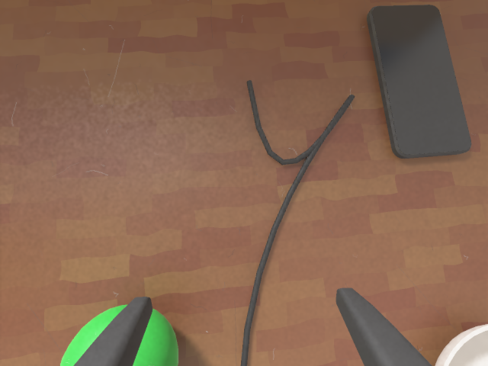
Measured at the fingertips, my distance to the phone is 24.4cm.
Measured at the fingertips, my distance to the ball is 6.4cm.
Measured at the fingertips, my distance to the point at (304, 99) is 17.9cm.
Measured at the fingertips, my distance to the point at (291, 20) is 24.8cm.
Measured at the fingertips, my distance to the point at (262, 88) is 17.8cm.
